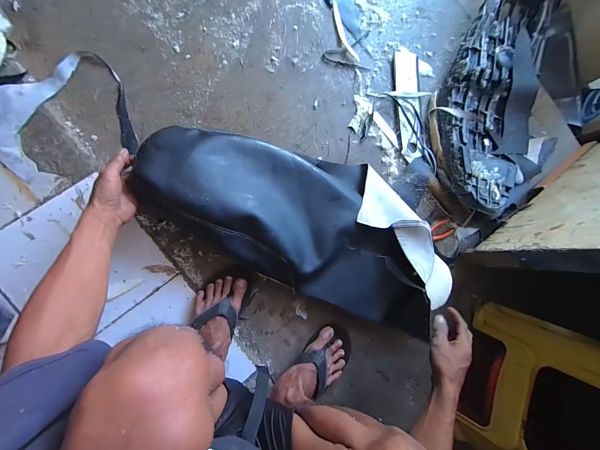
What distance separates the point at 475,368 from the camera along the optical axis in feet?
2.148

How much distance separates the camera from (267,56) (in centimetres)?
67.6

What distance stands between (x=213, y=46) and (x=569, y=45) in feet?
3.747

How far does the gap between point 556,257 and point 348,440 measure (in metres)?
0.524

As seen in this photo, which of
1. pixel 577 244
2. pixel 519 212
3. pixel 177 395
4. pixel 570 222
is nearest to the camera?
pixel 177 395

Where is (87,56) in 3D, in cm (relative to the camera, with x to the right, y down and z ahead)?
(-49.8, -39.5, 60.5)

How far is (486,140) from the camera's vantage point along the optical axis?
69.5 centimetres

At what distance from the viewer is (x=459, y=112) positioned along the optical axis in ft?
2.312

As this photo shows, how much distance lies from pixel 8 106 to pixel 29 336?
22.01 inches

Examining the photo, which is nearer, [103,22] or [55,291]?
[55,291]

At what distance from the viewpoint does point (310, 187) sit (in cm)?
59.8

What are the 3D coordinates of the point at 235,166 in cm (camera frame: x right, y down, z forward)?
(-13.5, -12.2, 53.8)

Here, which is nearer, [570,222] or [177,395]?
[177,395]

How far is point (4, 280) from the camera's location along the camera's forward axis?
1.742ft

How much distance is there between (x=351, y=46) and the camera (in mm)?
720

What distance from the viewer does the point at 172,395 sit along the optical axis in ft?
0.624

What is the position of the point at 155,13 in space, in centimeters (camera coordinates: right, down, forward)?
(-35.7, -52.1, 63.7)

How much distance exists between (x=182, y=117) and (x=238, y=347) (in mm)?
576

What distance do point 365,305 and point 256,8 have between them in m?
0.804

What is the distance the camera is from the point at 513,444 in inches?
21.50

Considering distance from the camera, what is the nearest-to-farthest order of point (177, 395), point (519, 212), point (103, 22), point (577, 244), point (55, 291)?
point (177, 395)
point (55, 291)
point (577, 244)
point (103, 22)
point (519, 212)

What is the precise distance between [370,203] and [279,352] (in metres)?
0.430

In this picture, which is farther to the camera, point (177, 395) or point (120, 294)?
point (120, 294)
